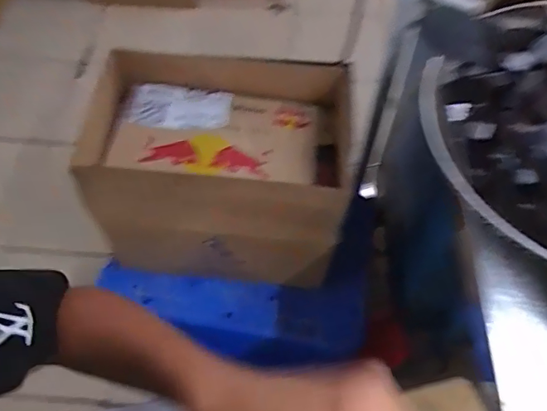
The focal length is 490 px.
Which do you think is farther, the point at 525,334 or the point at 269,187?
the point at 269,187

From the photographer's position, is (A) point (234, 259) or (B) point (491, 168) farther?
(A) point (234, 259)

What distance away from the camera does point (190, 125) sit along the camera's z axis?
931 mm

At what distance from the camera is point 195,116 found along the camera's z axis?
940 mm

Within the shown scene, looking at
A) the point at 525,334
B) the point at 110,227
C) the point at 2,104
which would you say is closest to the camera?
the point at 525,334

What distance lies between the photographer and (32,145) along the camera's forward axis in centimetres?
167.0

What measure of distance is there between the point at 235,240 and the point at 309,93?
325mm

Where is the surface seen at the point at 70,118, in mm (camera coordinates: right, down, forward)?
(-701, -298, 1673)

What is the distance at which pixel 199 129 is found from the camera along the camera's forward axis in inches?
35.99

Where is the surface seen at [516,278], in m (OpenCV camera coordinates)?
(0.266, 0.079, 0.531)

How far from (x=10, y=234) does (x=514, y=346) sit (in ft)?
2.900

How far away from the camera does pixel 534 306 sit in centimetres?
52.0

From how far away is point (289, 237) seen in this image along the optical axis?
2.836ft

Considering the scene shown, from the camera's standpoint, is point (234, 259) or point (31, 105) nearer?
point (234, 259)

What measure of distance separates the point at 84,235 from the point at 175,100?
12.91 inches

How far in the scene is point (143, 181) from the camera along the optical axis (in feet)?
2.590

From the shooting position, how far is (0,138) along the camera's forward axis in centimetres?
163.5

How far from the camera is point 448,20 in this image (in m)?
0.751

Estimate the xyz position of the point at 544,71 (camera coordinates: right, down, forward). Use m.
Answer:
(0.292, -0.145, 0.525)

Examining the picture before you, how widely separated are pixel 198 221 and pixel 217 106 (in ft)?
0.799

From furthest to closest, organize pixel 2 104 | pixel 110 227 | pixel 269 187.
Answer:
pixel 2 104, pixel 110 227, pixel 269 187

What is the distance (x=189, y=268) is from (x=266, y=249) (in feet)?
0.682

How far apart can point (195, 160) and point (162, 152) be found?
0.070 m
